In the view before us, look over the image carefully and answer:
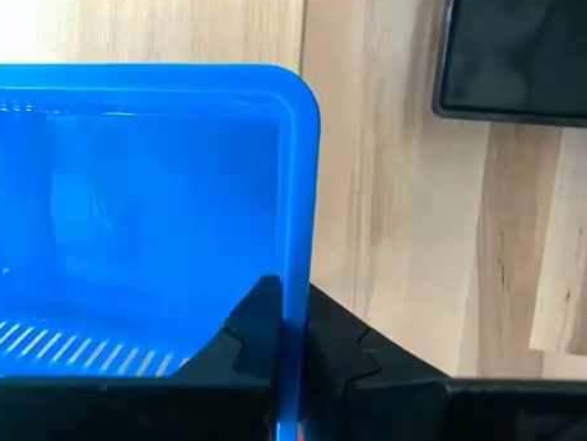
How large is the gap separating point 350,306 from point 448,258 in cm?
7.8

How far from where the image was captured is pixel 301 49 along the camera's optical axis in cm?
29.8

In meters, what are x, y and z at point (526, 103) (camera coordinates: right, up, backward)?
(0.153, 0.077, -0.288)

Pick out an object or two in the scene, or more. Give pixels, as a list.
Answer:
- blue basket (85, 233)

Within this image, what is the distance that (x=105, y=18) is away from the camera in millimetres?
309

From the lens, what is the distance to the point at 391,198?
30.4cm

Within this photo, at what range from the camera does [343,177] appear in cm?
30.5

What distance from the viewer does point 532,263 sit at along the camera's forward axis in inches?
11.78

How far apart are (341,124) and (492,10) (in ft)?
0.391

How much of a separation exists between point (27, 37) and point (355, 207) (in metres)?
0.298

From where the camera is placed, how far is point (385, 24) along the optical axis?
291mm

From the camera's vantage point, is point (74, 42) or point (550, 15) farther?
point (74, 42)

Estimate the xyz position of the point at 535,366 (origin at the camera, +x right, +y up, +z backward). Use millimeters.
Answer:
(171, -104, -307)

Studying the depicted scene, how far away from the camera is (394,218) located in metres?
0.305

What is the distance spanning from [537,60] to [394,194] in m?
0.124

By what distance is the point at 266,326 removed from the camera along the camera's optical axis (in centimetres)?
7.5

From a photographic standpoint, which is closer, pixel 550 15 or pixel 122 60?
pixel 550 15
